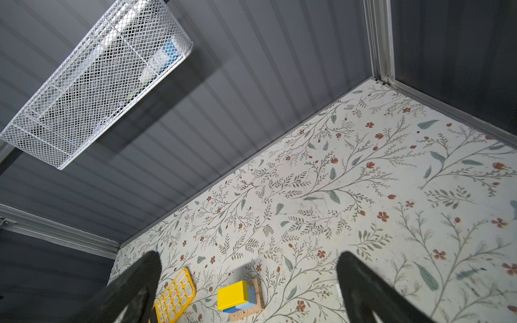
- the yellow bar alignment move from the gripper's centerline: 1.1 inches left and 11.1 inches down
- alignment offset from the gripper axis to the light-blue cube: 0.3 inches right and 11.4 inches down
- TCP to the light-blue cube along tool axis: 5.2 inches
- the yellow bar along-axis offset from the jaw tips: 5.1 inches
